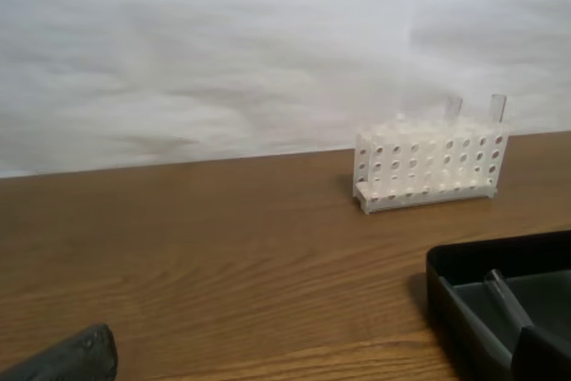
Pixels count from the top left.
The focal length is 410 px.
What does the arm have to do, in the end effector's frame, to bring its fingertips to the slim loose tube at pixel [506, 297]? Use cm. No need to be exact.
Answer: It's 15 cm right, 16 cm down and 22 cm forward.
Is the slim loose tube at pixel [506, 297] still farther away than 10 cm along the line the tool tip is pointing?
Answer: yep
